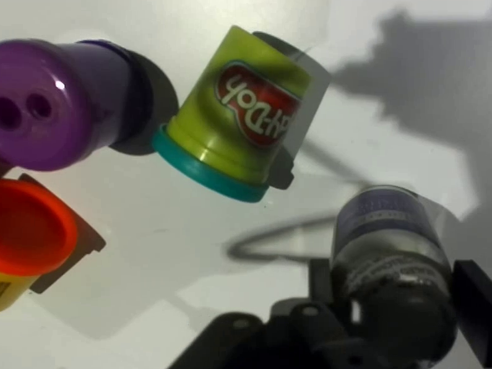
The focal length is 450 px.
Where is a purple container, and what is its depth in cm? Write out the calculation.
Pixel: (57, 96)
Edge pixels: (58, 44), (58, 168)
Apparent span = 168 - 44 = 124 px
Real span ~ 4.4 cm
Depth = focal length * real span / apparent span = 450 * 4.4 / 124 = 16.0 cm
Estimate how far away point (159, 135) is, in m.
0.18
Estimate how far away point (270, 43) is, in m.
0.20
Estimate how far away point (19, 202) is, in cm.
22.7
